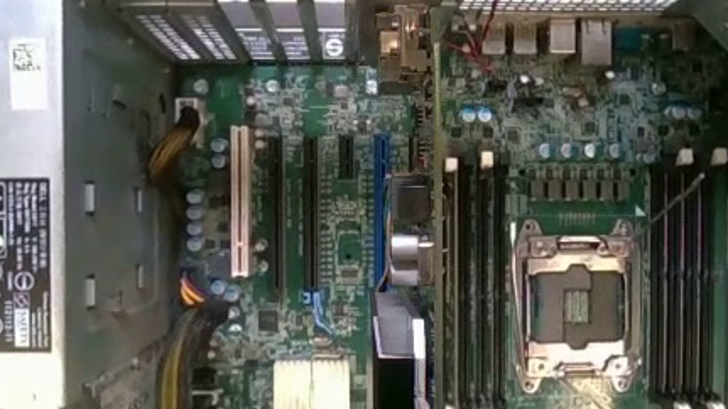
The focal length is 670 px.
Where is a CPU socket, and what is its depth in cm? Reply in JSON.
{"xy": [576, 281], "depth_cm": 39.3}
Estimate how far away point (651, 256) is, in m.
0.395
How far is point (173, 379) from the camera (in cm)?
31.0
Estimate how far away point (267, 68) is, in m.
0.389
